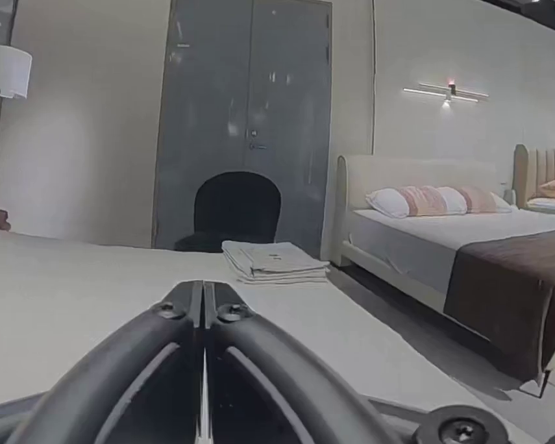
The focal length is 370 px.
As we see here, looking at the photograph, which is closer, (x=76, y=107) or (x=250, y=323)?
(x=250, y=323)

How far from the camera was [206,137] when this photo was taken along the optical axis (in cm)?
285.4

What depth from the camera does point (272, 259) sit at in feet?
4.14

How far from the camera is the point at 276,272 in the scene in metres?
1.15

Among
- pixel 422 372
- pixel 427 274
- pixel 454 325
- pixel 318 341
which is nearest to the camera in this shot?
pixel 422 372

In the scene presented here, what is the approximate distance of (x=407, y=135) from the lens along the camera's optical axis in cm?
332.5

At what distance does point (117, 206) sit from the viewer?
9.002 feet

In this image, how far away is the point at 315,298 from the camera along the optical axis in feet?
3.42

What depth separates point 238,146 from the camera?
2.94m

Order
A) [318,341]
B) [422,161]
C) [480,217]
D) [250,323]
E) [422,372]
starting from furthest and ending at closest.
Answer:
[422,161]
[480,217]
[318,341]
[422,372]
[250,323]

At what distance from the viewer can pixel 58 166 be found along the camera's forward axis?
8.344 ft

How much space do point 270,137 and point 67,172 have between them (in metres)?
1.69

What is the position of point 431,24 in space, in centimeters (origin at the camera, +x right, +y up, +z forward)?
(166.1, 188.5, 322.3)

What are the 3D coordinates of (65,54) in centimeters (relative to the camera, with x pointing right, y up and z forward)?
(-169.6, 128.2, 239.0)

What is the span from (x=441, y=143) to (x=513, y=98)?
1.29 m

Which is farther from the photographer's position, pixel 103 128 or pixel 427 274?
pixel 103 128

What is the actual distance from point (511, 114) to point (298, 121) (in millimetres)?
2652

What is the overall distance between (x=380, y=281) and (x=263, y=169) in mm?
1282

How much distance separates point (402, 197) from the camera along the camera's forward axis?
9.192ft

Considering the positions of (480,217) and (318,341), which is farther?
(480,217)

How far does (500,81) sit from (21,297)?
457.2 centimetres

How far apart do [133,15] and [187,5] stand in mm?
471

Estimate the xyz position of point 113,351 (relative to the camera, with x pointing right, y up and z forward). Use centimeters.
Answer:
(-3.5, -3.1, 7.7)
